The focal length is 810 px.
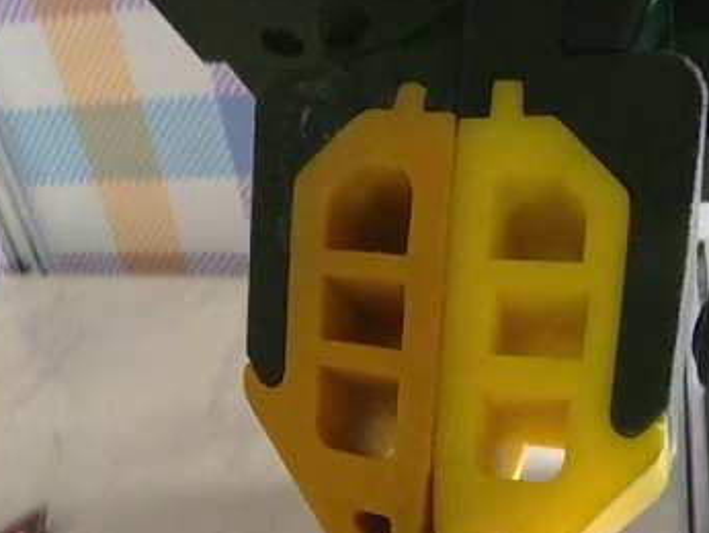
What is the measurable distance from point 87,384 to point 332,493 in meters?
0.64

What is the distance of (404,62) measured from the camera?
94mm

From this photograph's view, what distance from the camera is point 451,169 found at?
0.09 m

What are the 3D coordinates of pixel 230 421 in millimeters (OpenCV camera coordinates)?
(-93, 117, 606)

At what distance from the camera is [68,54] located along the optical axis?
847 mm

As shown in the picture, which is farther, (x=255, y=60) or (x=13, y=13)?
(x=13, y=13)

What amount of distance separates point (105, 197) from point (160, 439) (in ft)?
1.33

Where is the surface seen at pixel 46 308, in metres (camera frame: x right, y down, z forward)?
(-0.312, 0.044, 0.827)

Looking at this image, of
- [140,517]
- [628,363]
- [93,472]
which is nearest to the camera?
[628,363]

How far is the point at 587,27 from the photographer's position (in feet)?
0.28

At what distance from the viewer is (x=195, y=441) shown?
23.23 inches

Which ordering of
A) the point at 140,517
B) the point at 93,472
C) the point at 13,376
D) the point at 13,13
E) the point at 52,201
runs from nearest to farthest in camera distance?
the point at 140,517
the point at 93,472
the point at 13,376
the point at 13,13
the point at 52,201

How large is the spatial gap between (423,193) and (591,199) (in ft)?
0.06

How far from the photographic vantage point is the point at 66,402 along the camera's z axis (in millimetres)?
664

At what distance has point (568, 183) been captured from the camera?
0.09 m

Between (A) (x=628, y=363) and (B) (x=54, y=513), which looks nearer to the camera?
(A) (x=628, y=363)

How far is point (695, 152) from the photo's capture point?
0.264 ft

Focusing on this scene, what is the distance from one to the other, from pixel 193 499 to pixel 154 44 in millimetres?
473

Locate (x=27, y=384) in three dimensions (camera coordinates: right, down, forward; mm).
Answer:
(-283, 103, 701)

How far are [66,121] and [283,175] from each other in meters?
0.86

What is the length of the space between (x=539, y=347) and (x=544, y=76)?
0.03m

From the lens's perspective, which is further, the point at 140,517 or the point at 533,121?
the point at 140,517

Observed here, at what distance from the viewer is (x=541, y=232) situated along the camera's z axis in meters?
0.09
